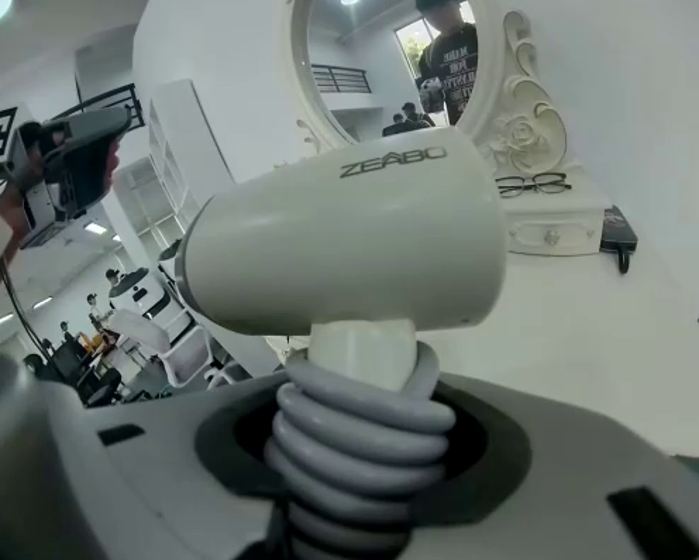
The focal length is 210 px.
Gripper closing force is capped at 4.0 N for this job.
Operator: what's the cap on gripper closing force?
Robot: The closing force is capped at 4.0 N.
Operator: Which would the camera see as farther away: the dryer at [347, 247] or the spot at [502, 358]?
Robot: the spot at [502, 358]
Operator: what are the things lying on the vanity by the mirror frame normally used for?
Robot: They're glasses, normally worn to help someone see clearly.
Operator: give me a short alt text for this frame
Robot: A pale ZEABO hair dryer with a grey cord wrapped around its handle, in front of a white vanity with a mirror.
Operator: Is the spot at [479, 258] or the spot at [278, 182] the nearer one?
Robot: the spot at [479, 258]
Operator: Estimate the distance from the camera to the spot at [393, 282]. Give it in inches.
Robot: 2.7 in
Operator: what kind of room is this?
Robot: Bright indoor office or lab space
